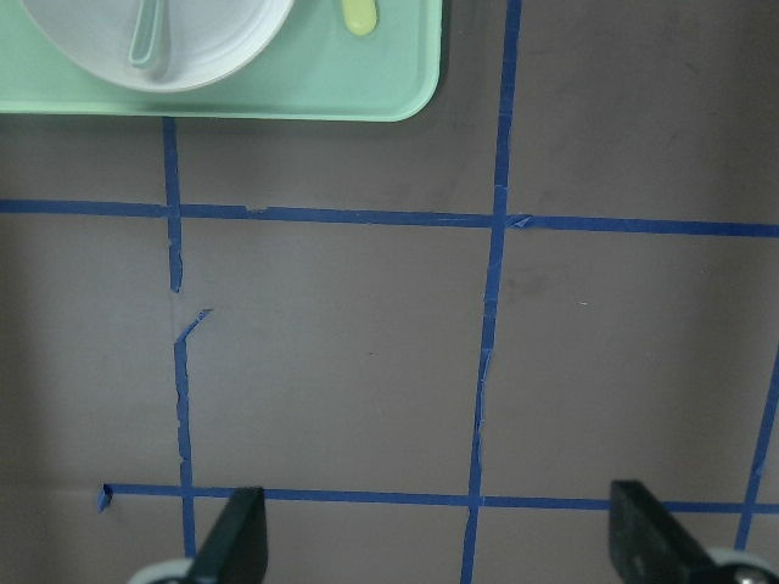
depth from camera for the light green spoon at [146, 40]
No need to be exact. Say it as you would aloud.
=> fifteen inches
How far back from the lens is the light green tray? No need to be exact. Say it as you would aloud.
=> sixteen inches
